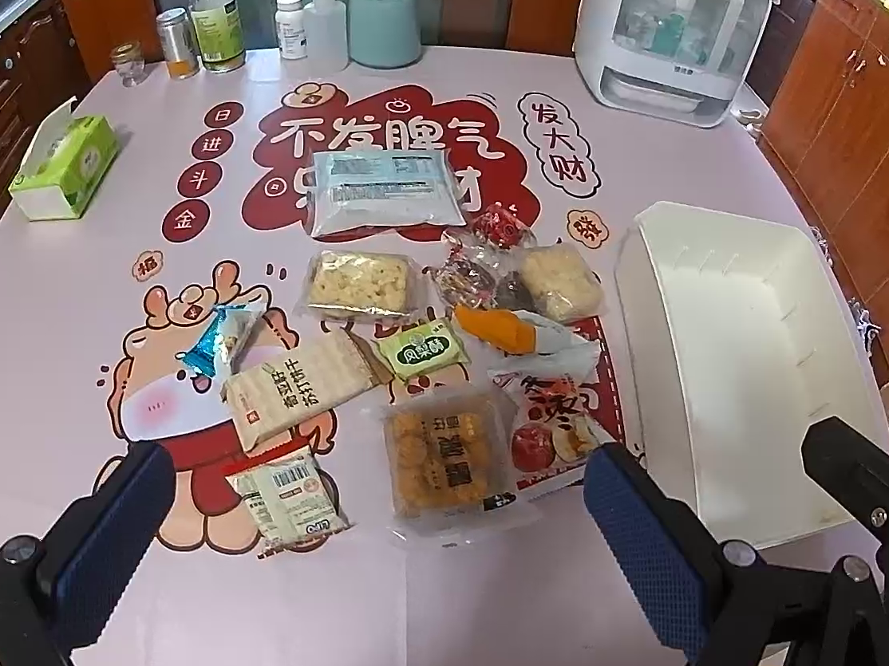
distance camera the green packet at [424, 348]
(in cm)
approx. 39.6 cm
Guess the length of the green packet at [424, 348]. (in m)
approx. 0.062 m
